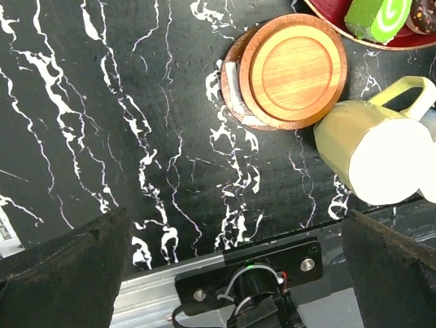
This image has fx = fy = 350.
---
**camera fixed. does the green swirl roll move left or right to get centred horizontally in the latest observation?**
left

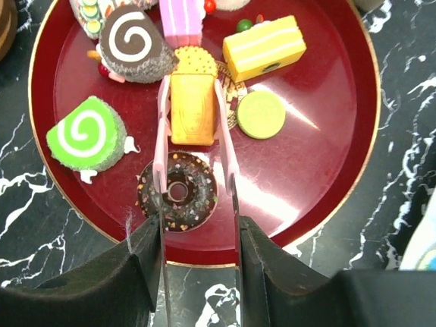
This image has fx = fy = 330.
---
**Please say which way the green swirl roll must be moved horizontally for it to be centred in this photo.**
right

